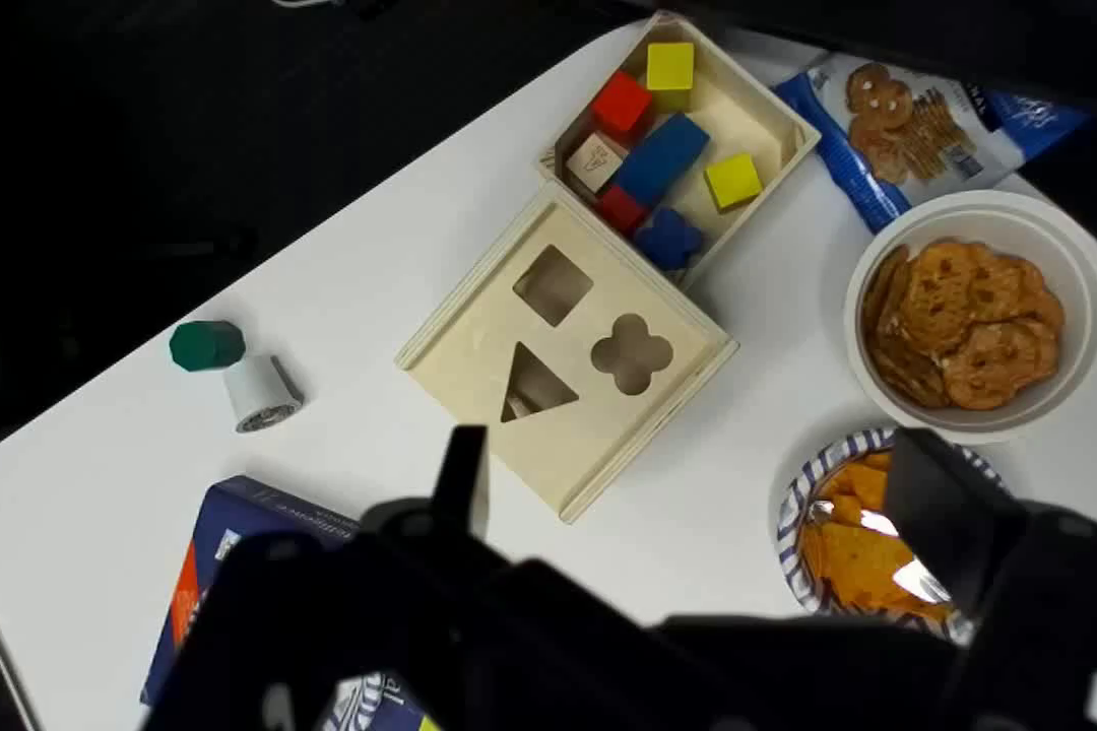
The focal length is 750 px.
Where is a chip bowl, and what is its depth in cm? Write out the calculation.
Pixel: (1014, 221)
Endpoints: (874, 401), (1078, 226)
Size in pixels = √((1078 − 874)² + (401 − 226)²) = 269 px
Actual size ≈ 15.5 cm
Depth = focal length × actual size / size in pixels = 750 × 15.5 / 269 = 43.2 cm
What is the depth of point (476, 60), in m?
1.300
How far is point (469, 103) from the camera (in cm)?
130.4
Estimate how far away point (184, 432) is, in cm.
62.2
